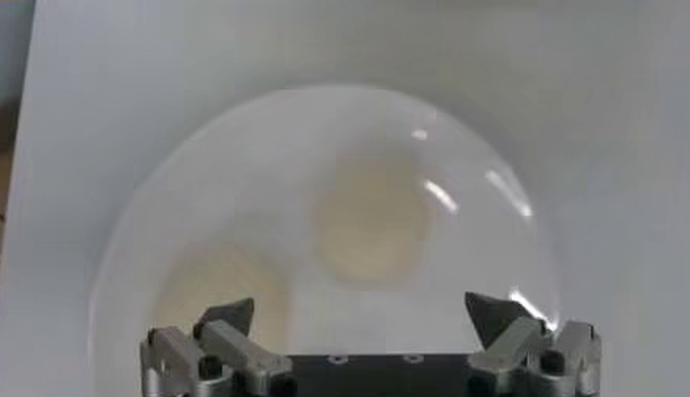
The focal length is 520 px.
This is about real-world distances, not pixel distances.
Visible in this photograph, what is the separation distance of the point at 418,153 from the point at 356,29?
97 millimetres

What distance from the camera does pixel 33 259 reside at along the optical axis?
0.31 m

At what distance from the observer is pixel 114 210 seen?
321 millimetres

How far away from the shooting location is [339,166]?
0.35m

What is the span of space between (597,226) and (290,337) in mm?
257

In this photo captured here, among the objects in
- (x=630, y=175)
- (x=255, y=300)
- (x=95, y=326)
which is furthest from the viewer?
(x=630, y=175)

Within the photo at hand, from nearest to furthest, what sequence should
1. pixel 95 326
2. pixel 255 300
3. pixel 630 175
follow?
pixel 95 326
pixel 255 300
pixel 630 175

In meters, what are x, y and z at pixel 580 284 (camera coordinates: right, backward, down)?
(0.185, -0.411, 0.067)

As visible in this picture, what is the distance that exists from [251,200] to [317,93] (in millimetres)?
80

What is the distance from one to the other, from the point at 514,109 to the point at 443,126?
0.256 ft

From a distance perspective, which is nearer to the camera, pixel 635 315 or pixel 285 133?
pixel 285 133

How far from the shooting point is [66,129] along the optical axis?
0.31 metres

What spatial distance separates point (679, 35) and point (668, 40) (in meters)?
0.01

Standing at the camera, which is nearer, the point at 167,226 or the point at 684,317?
the point at 167,226

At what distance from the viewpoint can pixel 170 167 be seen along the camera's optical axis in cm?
30.5

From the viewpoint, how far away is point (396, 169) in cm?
35.6

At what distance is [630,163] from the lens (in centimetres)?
42.3

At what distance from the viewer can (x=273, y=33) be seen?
346 millimetres

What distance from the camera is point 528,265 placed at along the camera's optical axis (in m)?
0.37

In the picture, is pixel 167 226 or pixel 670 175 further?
pixel 670 175

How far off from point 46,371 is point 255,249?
14.4cm

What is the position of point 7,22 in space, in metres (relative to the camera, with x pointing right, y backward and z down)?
(-0.499, -0.748, -0.259)

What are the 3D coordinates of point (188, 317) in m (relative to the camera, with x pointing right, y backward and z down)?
(-0.098, -0.325, 0.074)
